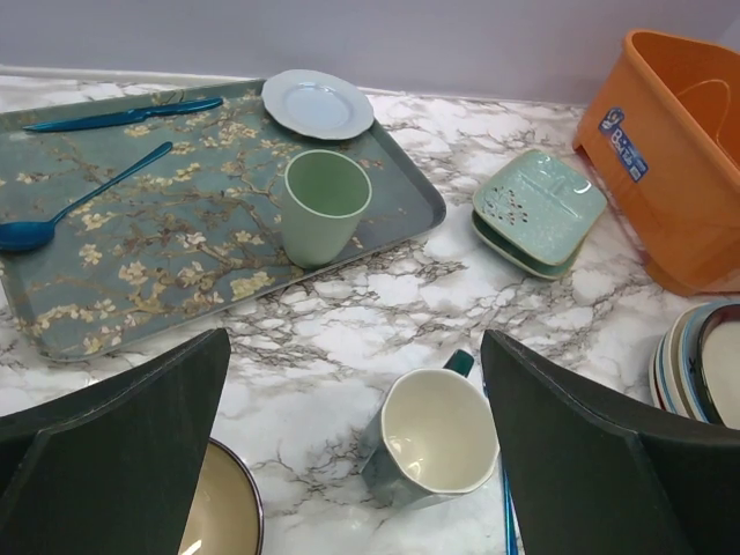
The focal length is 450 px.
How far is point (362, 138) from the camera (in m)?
0.61
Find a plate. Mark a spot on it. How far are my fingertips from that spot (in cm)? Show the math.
Where the fingertips would meet: at (353, 340), depth ≈ 14.9 cm
Plate: at (317, 104), depth ≈ 61.5 cm
Forward = object depth - fingertip depth = 61.5 - 14.9 = 46.6 cm
Right of the fingertips ≈ -7.0 cm
Down from the fingertips ≈ -26.2 cm
Total distance = √(forward² + right² + down²) = √(46.6² + (-7.0)² + (-26.2)²) = 53.9 cm
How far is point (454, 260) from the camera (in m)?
0.54
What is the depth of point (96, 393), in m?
0.09
